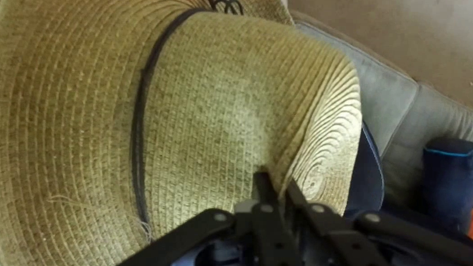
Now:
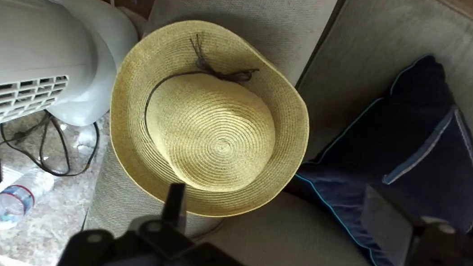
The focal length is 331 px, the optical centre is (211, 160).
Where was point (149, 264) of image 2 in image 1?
on the gripper
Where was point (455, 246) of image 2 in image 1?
on the gripper
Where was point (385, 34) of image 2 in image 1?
hidden
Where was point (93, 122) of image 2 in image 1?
hidden
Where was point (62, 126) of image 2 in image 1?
hidden
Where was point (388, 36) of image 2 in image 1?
hidden
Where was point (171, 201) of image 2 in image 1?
on the gripper
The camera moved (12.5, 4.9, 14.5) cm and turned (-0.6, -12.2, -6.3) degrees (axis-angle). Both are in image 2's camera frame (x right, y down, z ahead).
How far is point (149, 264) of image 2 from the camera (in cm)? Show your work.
In image 1: it moves with the camera, so can't triangulate
Estimated depth ≈ 11.4 cm
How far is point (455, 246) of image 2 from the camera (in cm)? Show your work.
In image 1: it moves with the camera, so can't triangulate
Estimated depth ≈ 10.4 cm
